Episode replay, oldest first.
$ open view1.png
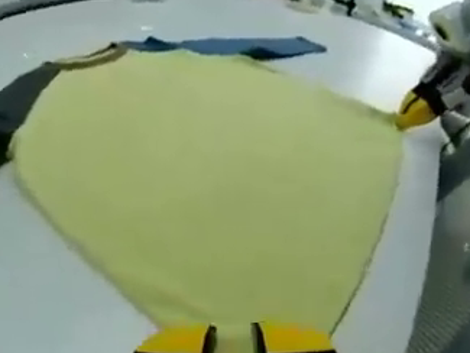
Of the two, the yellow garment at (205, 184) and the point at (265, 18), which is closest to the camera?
The yellow garment at (205, 184)
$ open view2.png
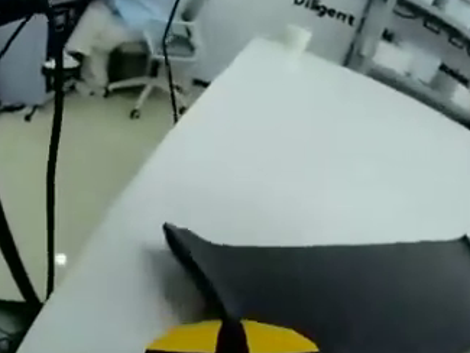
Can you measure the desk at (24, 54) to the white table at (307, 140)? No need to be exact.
70 inches
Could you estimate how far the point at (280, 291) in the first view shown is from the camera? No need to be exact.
6 inches
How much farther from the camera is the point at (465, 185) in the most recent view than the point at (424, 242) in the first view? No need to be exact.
9 inches
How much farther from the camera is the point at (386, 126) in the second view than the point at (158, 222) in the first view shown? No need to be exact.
14 inches
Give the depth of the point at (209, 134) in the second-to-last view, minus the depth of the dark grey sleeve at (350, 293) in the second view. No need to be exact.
3 inches
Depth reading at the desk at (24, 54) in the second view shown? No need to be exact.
54 inches
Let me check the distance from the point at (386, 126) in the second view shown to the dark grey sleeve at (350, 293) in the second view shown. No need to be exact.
18 inches
